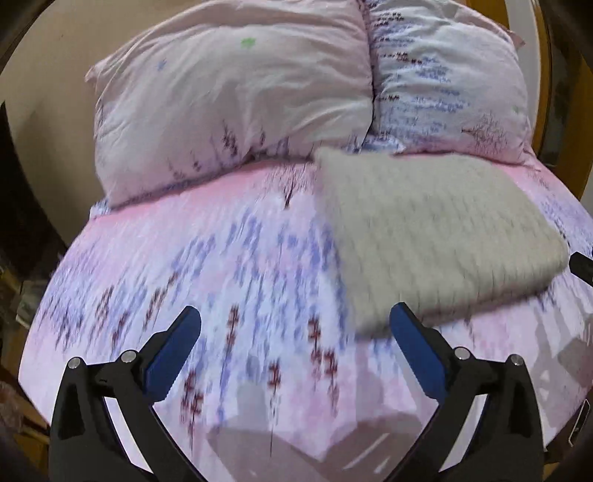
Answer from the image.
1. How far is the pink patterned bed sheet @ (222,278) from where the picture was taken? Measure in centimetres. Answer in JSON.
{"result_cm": 19.7}
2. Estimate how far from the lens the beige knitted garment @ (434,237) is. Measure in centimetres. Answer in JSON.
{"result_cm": 14.0}
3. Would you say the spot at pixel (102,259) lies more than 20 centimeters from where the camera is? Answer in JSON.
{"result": true}
